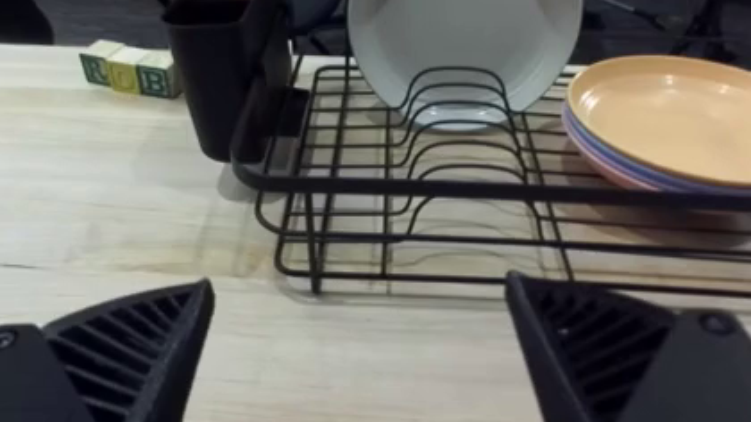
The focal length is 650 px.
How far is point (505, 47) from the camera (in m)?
0.522
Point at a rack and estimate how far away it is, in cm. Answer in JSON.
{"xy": [580, 233], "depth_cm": 44.4}
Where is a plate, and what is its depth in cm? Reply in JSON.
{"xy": [464, 2], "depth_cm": 51.2}
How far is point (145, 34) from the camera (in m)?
2.682
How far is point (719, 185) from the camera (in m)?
0.385
